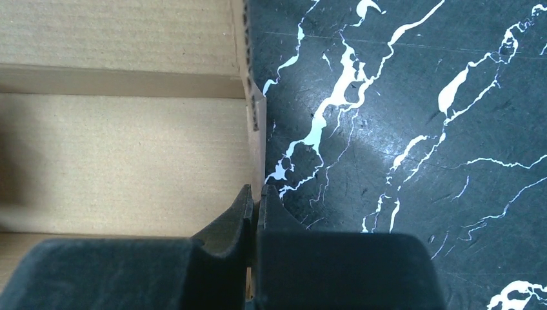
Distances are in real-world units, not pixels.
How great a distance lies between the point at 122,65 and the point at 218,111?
0.194ft

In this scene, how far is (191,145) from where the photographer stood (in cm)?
16.8

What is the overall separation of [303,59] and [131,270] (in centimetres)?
15.8

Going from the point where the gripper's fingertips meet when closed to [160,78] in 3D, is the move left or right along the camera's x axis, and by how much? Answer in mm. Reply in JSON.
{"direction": "left", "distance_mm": 44}

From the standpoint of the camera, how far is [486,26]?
0.153m

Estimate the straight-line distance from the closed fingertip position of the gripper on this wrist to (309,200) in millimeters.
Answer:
40

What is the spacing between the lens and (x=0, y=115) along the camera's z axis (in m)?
0.165

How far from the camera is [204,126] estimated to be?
0.167 meters

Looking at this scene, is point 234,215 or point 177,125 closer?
point 234,215

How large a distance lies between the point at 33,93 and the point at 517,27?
0.900 ft

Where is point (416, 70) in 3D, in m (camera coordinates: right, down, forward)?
(0.082, -0.050, 0.160)

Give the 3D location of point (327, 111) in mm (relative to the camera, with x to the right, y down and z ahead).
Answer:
(32, -28, 168)

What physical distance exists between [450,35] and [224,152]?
146 millimetres

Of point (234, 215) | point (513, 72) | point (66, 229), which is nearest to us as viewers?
point (234, 215)

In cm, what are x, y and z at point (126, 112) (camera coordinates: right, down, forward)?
(-8.7, -2.7, 16.4)

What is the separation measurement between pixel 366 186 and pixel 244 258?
109mm

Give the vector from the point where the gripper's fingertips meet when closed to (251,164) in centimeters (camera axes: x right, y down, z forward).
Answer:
(-0.5, -1.4, 2.0)

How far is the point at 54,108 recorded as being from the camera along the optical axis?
0.164 meters

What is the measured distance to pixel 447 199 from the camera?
0.163 meters

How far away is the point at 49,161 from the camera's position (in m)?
0.171

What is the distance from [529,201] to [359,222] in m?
0.095

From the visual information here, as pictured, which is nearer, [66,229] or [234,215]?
[234,215]

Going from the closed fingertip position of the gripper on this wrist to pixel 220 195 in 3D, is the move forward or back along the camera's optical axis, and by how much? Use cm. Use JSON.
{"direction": "forward", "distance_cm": 2.3}

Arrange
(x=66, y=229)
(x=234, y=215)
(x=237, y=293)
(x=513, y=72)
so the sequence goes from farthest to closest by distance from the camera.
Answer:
(x=66, y=229)
(x=513, y=72)
(x=234, y=215)
(x=237, y=293)

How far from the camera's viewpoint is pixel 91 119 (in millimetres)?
165

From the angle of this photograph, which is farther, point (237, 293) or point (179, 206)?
point (179, 206)

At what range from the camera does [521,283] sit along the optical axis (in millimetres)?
161
